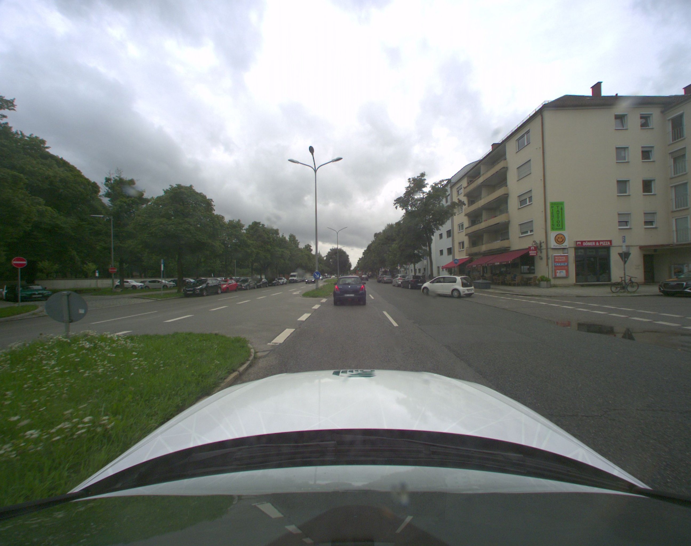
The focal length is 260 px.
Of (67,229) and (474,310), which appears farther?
(67,229)

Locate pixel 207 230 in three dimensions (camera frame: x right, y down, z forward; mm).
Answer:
(-13909, -3943, 25241)

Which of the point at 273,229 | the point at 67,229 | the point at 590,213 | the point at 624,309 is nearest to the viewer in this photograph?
the point at 624,309

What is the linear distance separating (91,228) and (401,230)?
3637 centimetres

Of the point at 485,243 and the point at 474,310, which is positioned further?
the point at 485,243

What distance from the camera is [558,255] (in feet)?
69.3

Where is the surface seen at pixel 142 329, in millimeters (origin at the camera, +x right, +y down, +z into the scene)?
(-6508, 1774, 8081)

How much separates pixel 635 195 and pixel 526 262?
376 inches

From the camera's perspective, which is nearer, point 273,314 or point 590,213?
point 273,314

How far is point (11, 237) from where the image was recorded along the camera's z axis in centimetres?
1295

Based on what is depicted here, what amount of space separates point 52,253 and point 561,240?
5627cm

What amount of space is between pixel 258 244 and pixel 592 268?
42419 mm

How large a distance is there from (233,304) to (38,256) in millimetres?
30950

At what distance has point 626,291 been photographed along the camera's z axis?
642 inches

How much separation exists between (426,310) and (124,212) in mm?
39633

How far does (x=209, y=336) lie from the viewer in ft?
19.1

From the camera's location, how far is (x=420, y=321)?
8251 millimetres

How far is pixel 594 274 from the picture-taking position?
23.3 meters

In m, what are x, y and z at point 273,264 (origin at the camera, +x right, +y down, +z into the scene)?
(-16.01, -1.44, 53.87)

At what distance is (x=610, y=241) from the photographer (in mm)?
21144

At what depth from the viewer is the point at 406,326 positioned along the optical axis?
7.55 meters

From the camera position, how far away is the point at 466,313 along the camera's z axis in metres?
10.1

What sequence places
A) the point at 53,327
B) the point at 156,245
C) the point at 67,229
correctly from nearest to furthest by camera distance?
the point at 53,327 → the point at 156,245 → the point at 67,229
